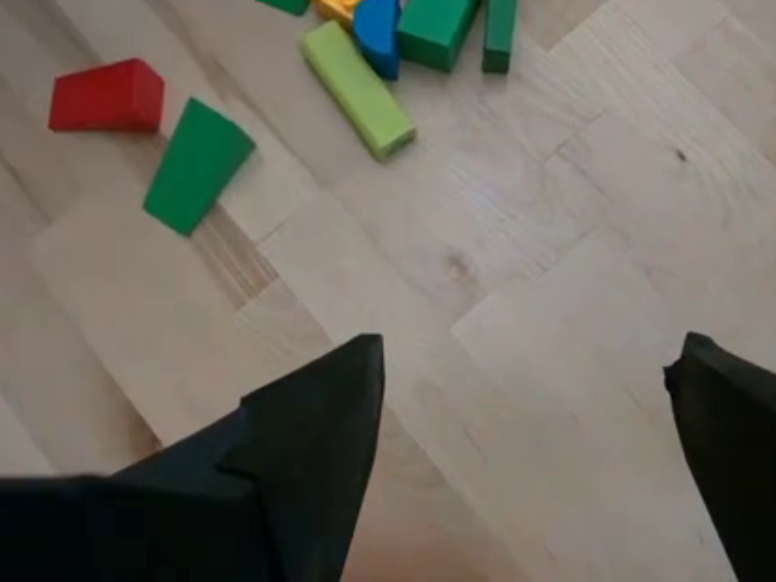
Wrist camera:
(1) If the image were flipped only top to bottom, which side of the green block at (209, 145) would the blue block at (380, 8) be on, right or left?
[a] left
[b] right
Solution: b
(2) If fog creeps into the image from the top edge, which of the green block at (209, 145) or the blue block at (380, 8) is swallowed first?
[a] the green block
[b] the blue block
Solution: b
